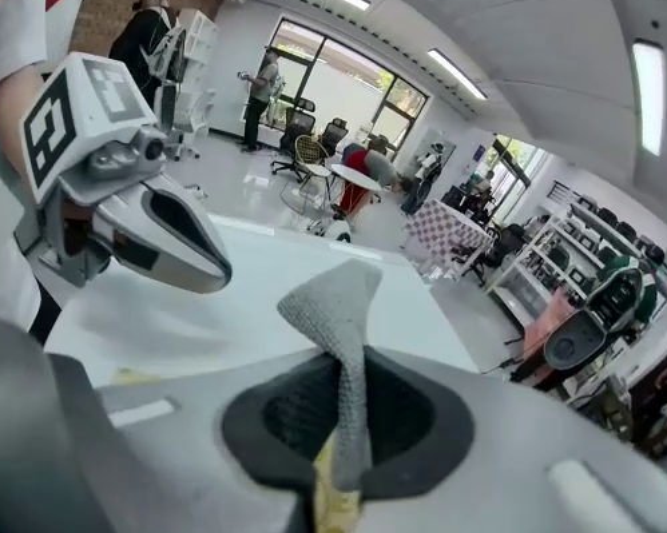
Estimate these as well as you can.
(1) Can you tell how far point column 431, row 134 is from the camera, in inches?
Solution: I'd say 140.2 in.
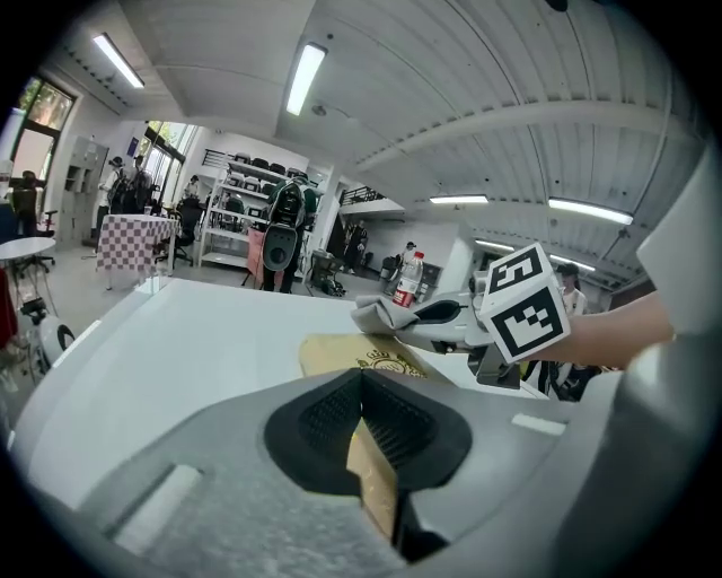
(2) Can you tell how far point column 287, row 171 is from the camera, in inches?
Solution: I'd say 109.6 in.
